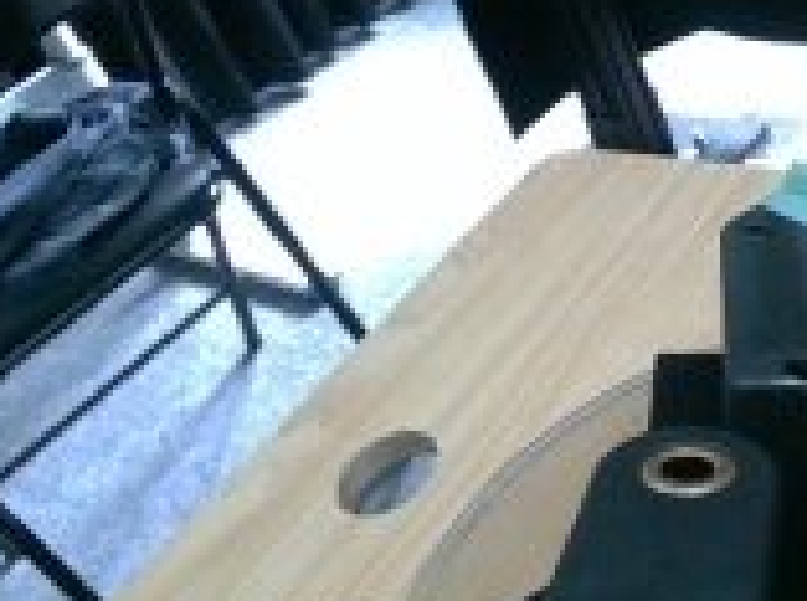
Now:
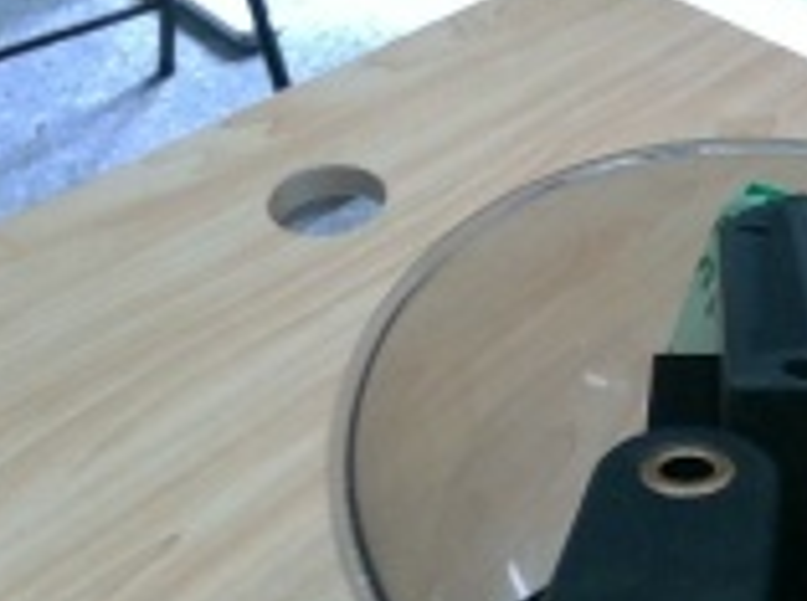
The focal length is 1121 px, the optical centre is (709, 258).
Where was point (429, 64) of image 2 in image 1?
[444, 305]
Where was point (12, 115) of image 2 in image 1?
[137, 435]
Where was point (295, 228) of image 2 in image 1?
[367, 509]
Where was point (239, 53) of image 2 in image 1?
[310, 307]
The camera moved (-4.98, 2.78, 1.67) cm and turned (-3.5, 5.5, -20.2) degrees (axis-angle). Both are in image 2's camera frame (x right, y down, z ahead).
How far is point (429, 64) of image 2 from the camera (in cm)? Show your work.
Same point in image 1: (444, 305)
Lens distortion: small
With the camera's turn undone = (444, 305) rotated by (3.5, -5.5, 20.2) degrees = (341, 122)
Shift in x = 341 - 429 = -88 px
Pixels from centre = 341 - 709 = -368 px
Depth = (focal length * move right - pixels from centre * move ahead) / shift = (1121 * (-4.98) - (-368) * 1.67) / (-88) = (-5582.58 - (-614.56)) / (-88) = -4968.02 / (-88) = 56.5 cm
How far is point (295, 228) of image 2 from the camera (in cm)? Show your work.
Same point in image 1: (367, 509)
Lens distortion: small
With the camera's turn undone = (367, 509) rotated by (3.5, -5.5, 20.2) degrees = (194, 292)
Shift in x = 194 - 295 = -101 px
Pixels from centre = 194 - 709 = -515 px
Depth = (focal length * move right - pixels from centre * move ahead) / shift = (1121 * (-4.98) - (-515) * 1.67) / (-101) = (-5582.58 - (-860.05)) / (-101) = -4722.53 / (-101) = 46.8 cm
